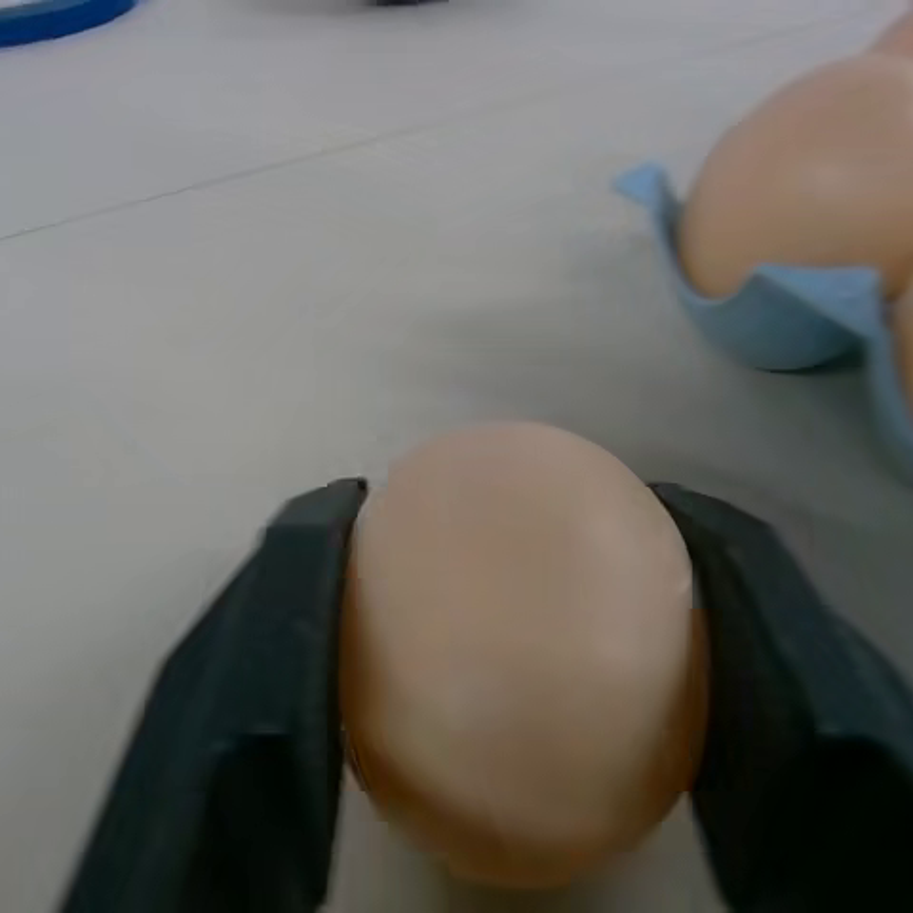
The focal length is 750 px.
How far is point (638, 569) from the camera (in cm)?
7.4
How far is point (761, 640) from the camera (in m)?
0.065
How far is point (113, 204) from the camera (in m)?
0.212
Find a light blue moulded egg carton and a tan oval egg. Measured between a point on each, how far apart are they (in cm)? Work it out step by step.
Light blue moulded egg carton: at (822, 299), depth: about 12.1 cm
Tan oval egg: at (843, 172), depth: about 12.0 cm
Difference across the image: about 2.1 cm
Depth difference = 12.1 - 12.0 = 0.1 cm
Straight-line distance = sqrt(difference across the image^2 + depth difference^2) = sqrt(2.1^2 + 0.1^2) = 2.1 cm
